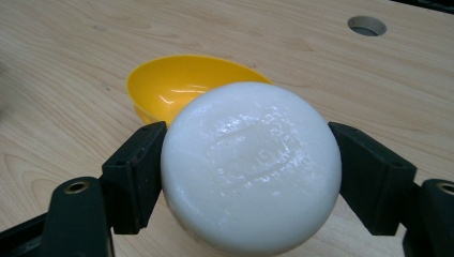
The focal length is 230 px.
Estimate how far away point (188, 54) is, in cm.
28.7
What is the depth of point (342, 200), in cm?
18.0
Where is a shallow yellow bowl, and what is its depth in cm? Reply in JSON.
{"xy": [172, 78], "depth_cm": 20.6}
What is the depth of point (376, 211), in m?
0.070
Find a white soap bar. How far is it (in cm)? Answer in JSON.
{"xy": [251, 157], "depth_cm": 7.4}
